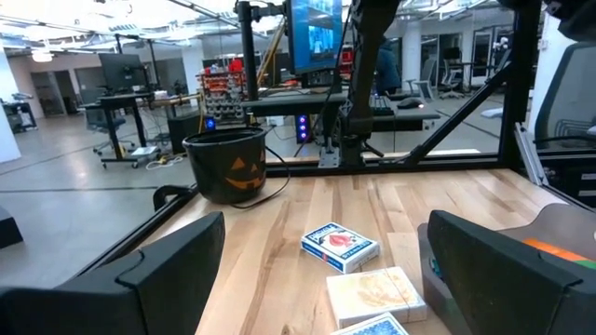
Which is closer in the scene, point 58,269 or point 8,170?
point 58,269

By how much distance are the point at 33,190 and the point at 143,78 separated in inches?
74.97

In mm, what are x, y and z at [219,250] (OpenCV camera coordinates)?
(-28, 27, 102)

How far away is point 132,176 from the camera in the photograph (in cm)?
359.9

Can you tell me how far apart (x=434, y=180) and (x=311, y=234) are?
0.352 metres

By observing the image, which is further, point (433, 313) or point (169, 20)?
point (169, 20)

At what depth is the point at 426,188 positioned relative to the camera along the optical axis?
622 millimetres

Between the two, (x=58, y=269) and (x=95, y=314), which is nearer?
(x=95, y=314)

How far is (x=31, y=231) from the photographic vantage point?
2433mm

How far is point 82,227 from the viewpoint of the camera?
2434mm

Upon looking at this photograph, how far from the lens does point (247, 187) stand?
2.019ft

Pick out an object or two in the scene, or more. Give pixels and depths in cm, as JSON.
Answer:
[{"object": "cards", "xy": [339, 247], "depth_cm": 41.3}]

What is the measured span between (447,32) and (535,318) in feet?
17.254

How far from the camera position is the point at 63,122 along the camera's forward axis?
5.320 m

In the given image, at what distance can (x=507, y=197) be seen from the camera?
0.550 meters

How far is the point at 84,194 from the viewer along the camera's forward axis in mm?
3149

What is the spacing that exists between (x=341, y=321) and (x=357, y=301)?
0.095 ft

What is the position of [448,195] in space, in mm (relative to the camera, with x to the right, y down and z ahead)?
(285, 50, 580)
